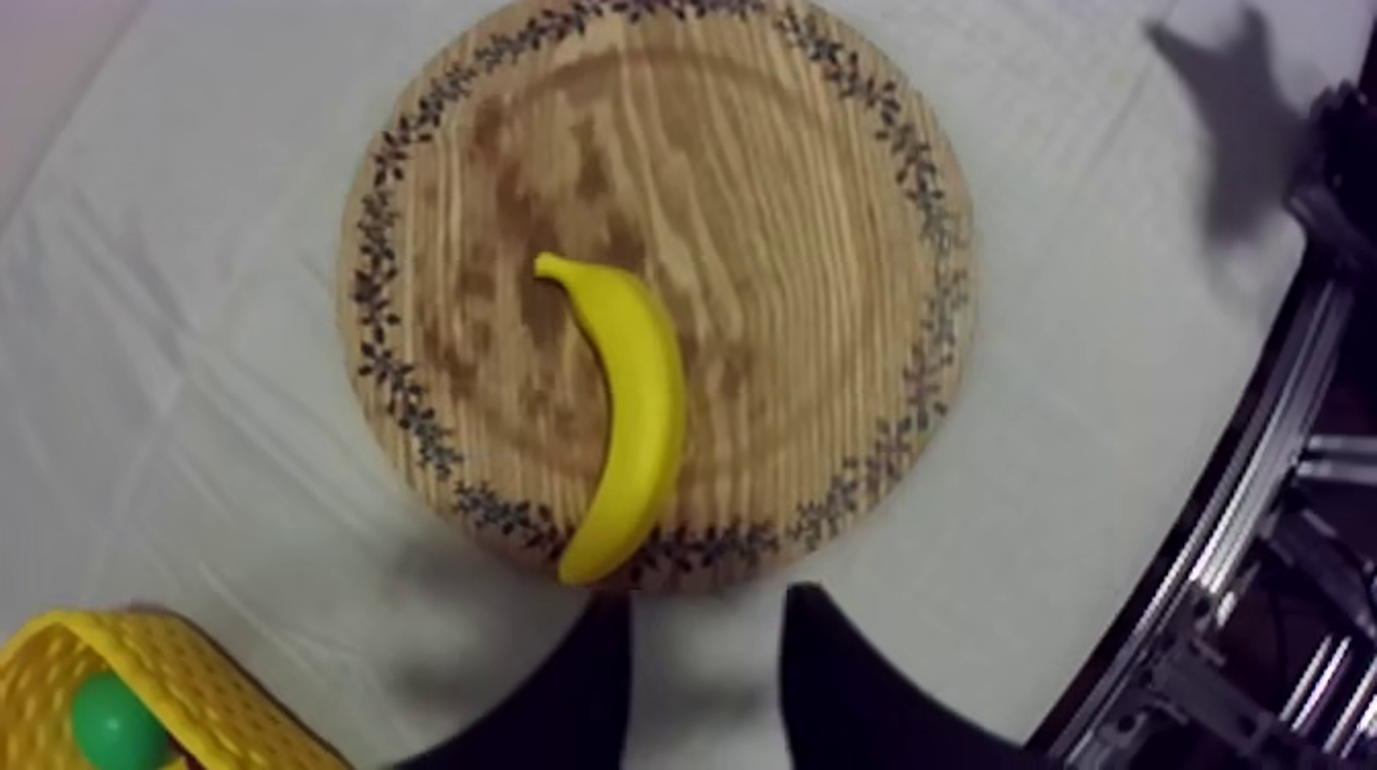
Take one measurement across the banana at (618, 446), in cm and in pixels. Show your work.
True span ~ 13.8 cm
Edges: (605, 266), (627, 558)
Span in pixels = sqrt((627 - 605)**2 + (558 - 266)**2) = 293 px
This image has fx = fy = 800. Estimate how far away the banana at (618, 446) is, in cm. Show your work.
Distance = focal length * true span / span in pixels = 800 * 13.8 / 293 = 37.7 cm
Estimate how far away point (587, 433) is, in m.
0.39
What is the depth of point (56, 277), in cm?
41.2
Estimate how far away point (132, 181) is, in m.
0.41
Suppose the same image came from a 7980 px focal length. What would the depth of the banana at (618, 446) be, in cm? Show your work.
Distance = focal length * true span / span in pixels = 7980 * 13.8 / 293 = 375.8 cm
